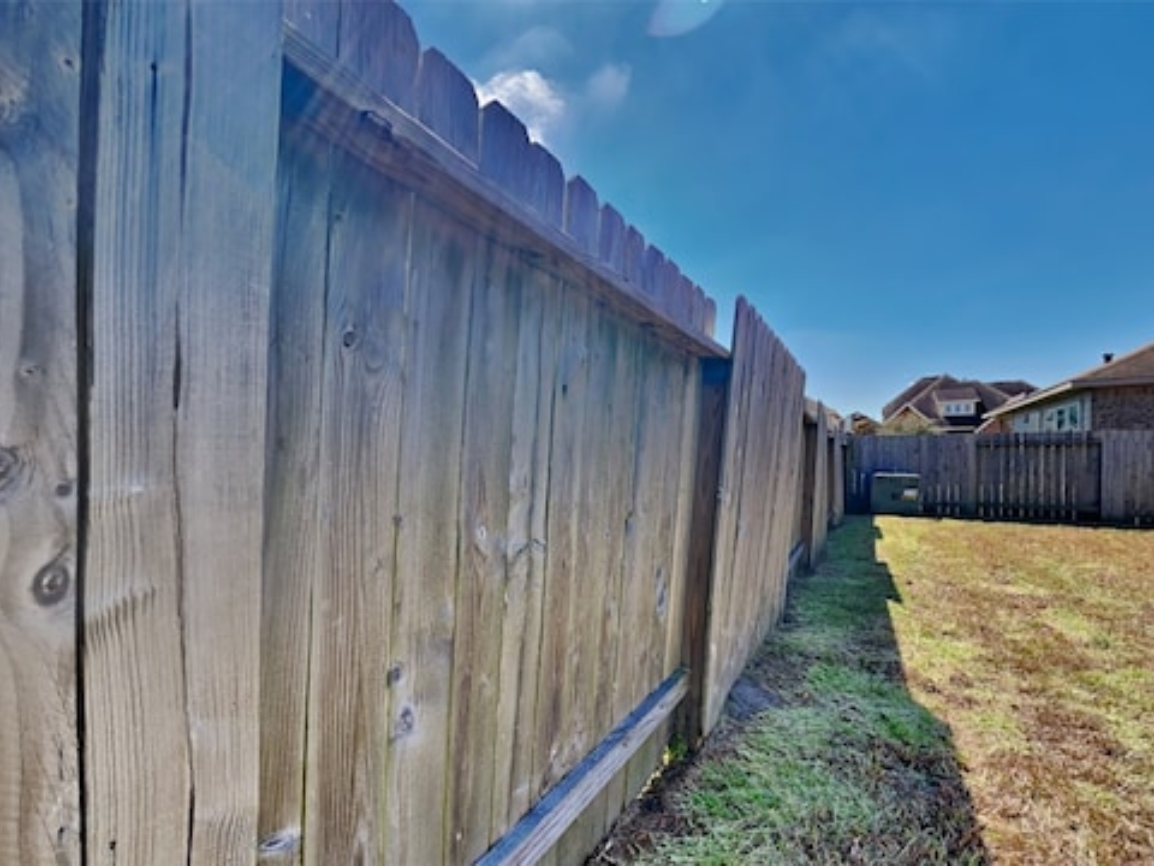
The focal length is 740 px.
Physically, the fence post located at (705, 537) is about 1.46 metres in length.
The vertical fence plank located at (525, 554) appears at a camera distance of 1.78 metres.
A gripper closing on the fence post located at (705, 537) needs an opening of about 0.07 metres.
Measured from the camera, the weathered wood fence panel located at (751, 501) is 3.31 metres away.
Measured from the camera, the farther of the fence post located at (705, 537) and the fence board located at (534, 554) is the fence post.
